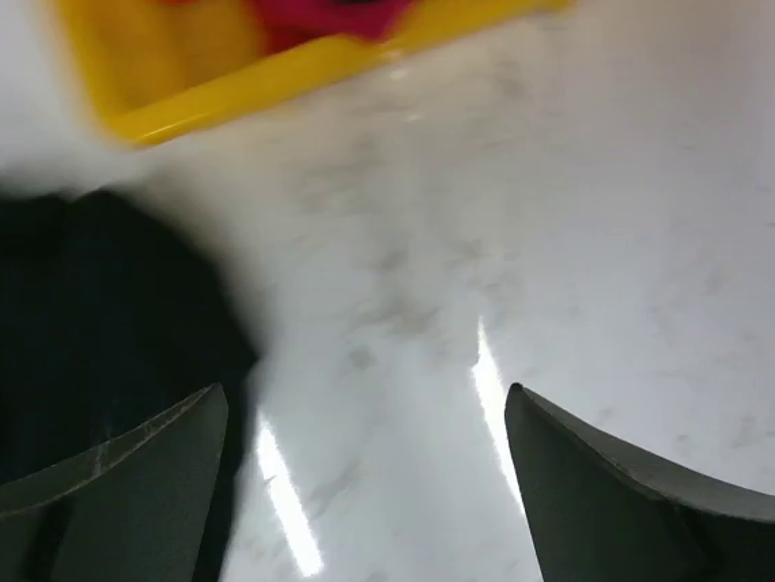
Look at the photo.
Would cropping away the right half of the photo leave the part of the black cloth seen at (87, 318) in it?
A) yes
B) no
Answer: A
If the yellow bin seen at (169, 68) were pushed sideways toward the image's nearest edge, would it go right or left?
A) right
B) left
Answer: B
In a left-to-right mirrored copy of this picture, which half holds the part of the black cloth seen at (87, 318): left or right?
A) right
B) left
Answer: A
